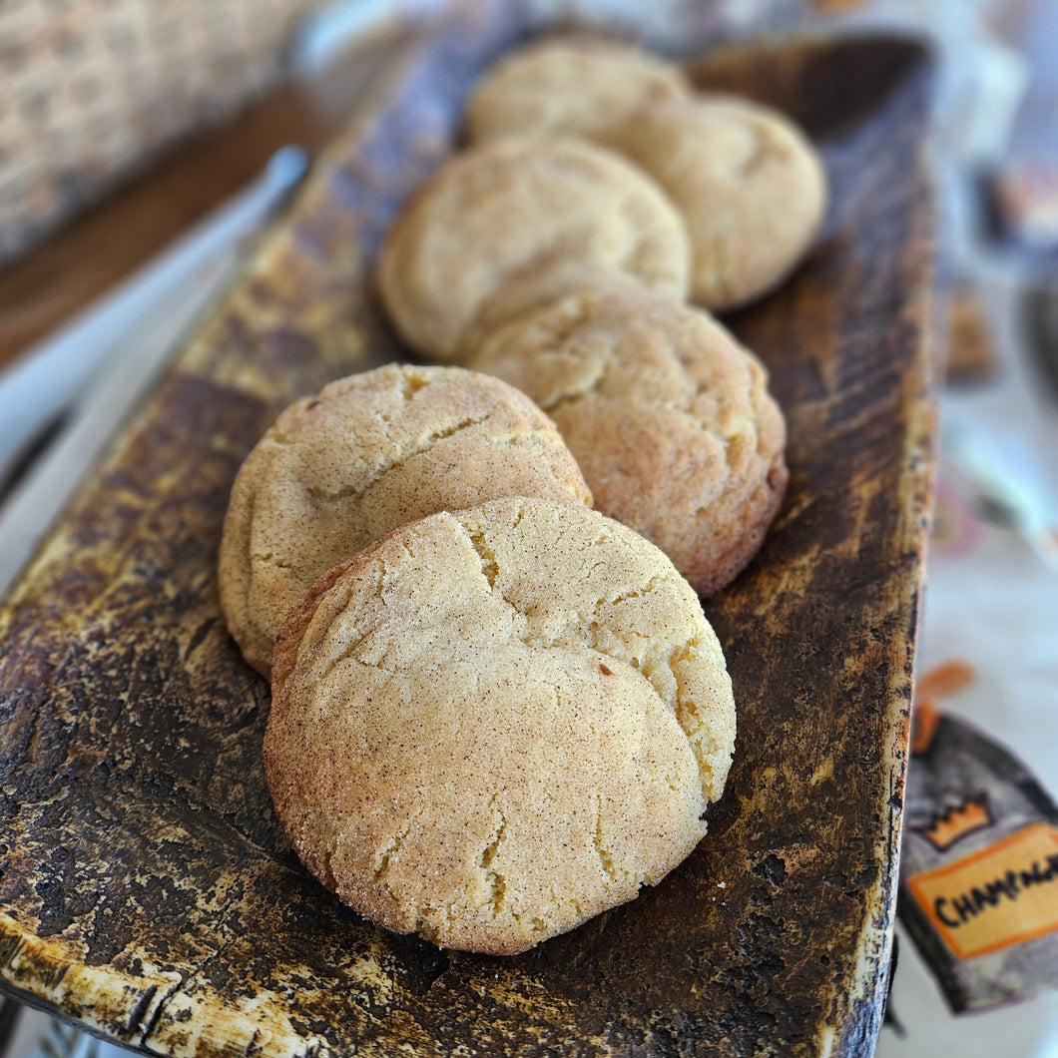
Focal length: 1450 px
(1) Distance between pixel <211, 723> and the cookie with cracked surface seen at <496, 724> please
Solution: ~62 millimetres
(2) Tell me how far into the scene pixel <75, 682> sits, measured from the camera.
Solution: ~264 millimetres
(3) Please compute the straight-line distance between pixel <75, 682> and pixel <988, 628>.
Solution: ~206 millimetres
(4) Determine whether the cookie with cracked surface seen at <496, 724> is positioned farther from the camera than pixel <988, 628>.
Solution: no
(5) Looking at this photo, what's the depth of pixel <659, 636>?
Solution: ~247 millimetres
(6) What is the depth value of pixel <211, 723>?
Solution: ~267 millimetres
